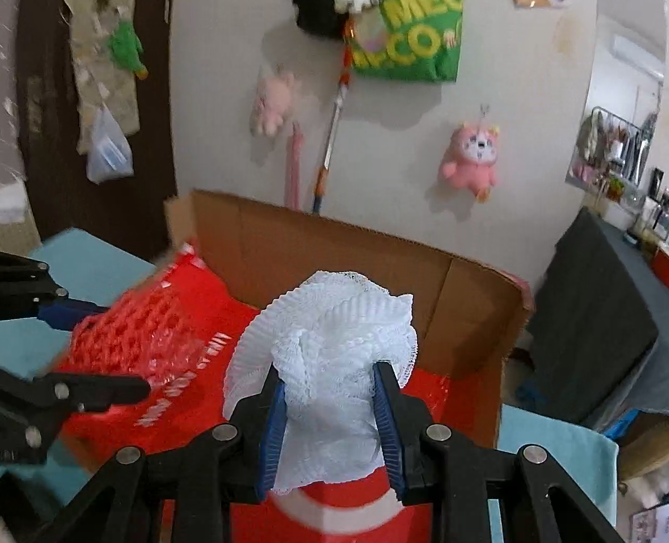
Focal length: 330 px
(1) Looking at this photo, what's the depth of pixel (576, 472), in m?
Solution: 0.217 m.
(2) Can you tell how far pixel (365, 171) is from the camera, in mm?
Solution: 1169 mm.
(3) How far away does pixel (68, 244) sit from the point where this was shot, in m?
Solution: 0.470 m.
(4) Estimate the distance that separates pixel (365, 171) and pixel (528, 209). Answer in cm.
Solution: 61.0 cm.
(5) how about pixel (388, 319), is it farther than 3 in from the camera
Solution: Yes.
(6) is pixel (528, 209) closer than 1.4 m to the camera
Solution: Yes.
